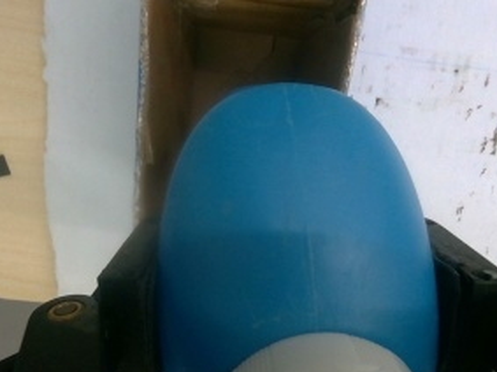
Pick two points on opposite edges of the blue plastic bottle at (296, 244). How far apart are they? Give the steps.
Actual span ≈ 5.5 cm
Edges: (160, 262), (423, 228)
Span in the image = √((423 − 160)² + (262 − 228)²) = 265 px
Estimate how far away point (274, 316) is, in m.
0.065
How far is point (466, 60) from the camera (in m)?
0.348
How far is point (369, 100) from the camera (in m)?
0.356
